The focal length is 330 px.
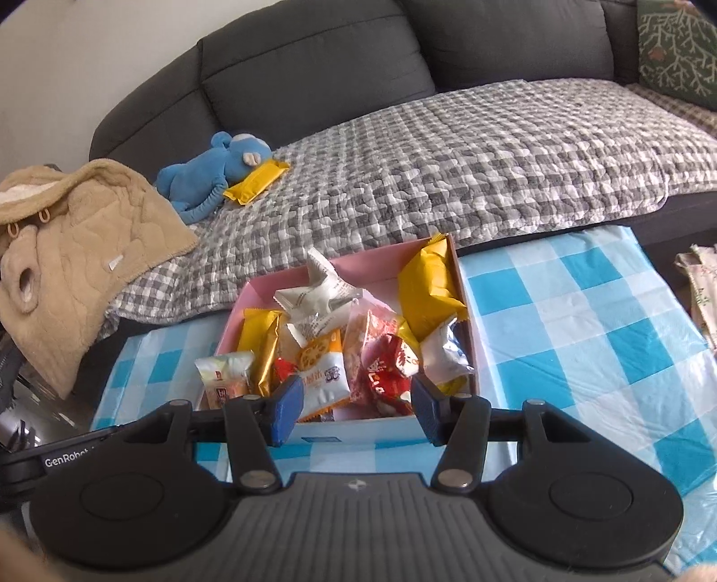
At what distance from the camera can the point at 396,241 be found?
14.93 inches

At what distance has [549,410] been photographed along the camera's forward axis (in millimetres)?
79

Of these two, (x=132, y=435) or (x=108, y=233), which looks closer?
(x=132, y=435)

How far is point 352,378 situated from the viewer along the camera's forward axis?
242 millimetres

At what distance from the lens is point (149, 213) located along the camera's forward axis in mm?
599

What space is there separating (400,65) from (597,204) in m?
0.610

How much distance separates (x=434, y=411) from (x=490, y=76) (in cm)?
86.2

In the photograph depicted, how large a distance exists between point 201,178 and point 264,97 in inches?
11.10

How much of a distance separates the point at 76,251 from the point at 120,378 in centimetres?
37.6

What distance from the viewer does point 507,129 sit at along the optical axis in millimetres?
404

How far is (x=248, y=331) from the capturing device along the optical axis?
335mm

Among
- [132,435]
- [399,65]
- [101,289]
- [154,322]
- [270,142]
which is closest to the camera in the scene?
[132,435]

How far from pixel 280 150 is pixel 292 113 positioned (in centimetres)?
11.5

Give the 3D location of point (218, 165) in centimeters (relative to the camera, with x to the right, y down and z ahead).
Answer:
(-29.6, -30.2, 63.3)

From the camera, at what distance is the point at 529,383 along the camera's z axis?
0.790ft

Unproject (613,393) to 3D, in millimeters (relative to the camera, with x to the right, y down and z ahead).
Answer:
(207, 71, 202)

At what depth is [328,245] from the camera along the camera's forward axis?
1.340ft

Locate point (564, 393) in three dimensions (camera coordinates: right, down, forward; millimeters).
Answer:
(167, 71, 221)

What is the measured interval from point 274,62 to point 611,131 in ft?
2.519

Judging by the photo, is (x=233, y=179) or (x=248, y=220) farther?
(x=233, y=179)

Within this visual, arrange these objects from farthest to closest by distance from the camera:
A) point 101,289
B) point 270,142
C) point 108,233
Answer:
point 270,142 > point 108,233 > point 101,289

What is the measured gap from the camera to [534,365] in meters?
0.249
